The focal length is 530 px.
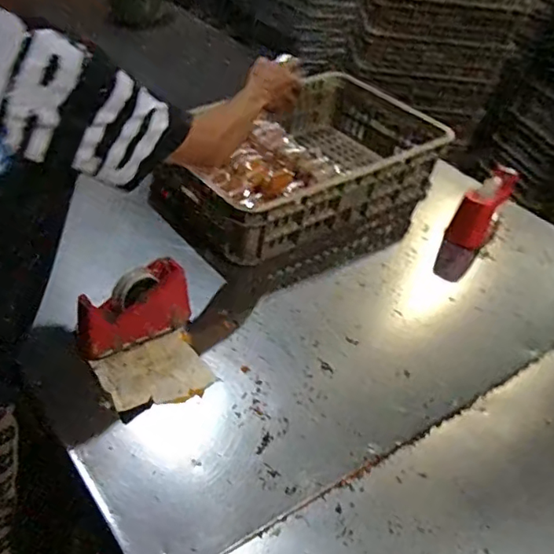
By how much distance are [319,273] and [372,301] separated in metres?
0.122

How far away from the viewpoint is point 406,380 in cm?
93.9

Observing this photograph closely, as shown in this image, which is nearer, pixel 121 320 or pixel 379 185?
pixel 121 320

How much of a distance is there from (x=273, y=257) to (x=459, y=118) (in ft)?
6.128

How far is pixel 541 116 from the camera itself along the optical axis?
254.5cm

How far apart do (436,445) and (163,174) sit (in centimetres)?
77.5

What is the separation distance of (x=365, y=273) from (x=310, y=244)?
0.136m

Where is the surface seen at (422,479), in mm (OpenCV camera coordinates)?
(215, 308, 798)

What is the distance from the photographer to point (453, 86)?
2627 millimetres

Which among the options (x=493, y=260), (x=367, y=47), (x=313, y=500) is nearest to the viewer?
(x=313, y=500)

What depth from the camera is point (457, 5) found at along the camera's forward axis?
2454 millimetres

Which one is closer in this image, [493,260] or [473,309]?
[473,309]

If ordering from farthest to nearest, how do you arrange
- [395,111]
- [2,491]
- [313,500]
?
[395,111] > [2,491] > [313,500]

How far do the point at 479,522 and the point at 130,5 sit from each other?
1.832 meters

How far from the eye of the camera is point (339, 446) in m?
0.816

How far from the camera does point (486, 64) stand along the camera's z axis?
2.564 metres

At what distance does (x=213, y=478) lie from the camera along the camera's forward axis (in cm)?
75.5

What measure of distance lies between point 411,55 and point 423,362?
6.370 feet

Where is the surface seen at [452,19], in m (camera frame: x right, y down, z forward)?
(0.663, -0.979, 2.489)

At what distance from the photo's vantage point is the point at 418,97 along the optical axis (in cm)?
265.5

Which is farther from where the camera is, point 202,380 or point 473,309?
point 473,309

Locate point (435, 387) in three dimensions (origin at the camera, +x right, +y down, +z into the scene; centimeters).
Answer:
(26.4, 19.6, 93.8)

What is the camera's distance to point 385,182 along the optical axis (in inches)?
49.52
